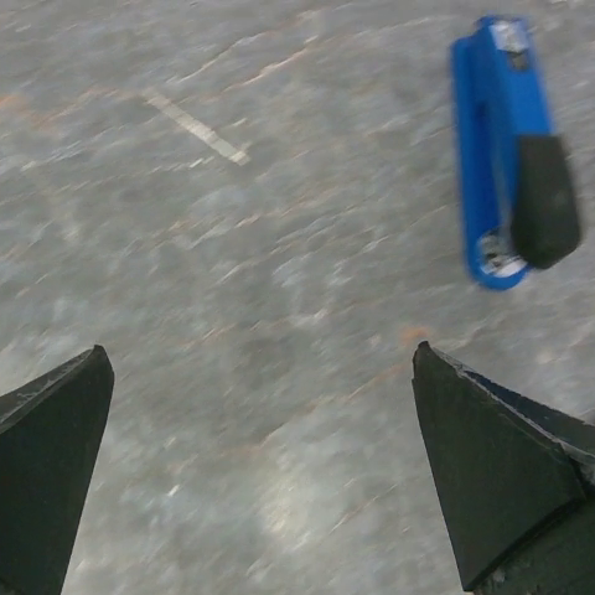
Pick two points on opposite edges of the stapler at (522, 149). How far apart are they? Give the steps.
Physical size ≈ 5.9 cm
Endpoints: (457, 157), (563, 144)
Size in pixels = √((563 − 457)² + (157 − 144)²) = 107 px
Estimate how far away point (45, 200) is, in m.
0.284
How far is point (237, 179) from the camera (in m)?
0.299
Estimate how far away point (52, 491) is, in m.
0.108
